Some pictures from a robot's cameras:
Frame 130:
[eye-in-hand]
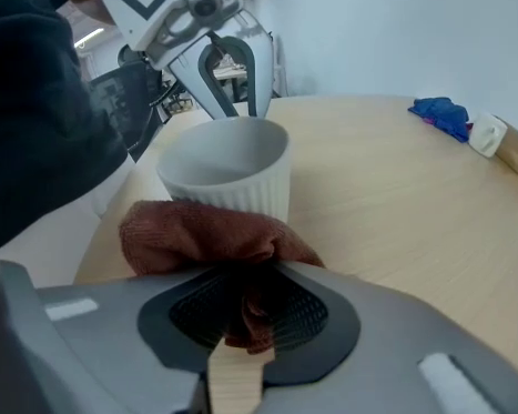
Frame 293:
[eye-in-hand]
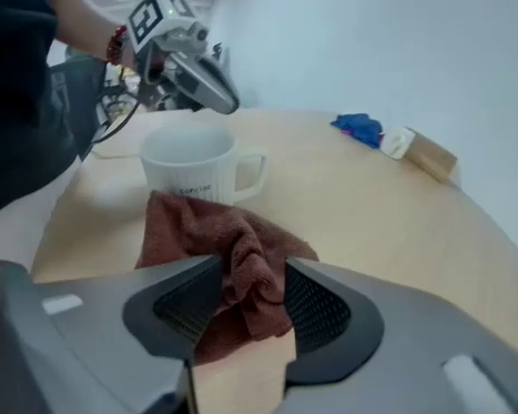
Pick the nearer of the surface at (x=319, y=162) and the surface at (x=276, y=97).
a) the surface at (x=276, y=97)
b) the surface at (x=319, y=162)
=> b)
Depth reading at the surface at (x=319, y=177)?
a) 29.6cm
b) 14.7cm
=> a)
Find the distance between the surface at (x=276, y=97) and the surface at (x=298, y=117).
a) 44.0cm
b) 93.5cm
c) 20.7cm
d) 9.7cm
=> b)
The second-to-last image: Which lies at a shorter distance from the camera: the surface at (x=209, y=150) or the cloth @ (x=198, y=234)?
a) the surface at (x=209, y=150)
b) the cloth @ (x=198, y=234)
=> b)
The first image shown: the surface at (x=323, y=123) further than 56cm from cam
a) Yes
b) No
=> b)
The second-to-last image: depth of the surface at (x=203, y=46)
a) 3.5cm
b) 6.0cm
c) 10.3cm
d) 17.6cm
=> c)
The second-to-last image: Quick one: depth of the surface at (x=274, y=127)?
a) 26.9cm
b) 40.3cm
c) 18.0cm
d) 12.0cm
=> d)
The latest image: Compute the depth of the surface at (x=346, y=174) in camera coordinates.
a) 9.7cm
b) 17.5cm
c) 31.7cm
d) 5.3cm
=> c)
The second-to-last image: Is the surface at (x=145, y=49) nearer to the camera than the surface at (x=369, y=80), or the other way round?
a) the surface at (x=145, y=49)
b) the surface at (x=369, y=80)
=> a)
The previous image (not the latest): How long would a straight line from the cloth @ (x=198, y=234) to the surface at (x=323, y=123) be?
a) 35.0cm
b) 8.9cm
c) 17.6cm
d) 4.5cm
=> a)
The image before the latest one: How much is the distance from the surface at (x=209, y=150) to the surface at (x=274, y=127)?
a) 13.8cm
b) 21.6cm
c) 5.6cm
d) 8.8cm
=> c)
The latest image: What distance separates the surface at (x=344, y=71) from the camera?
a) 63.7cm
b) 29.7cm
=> a)
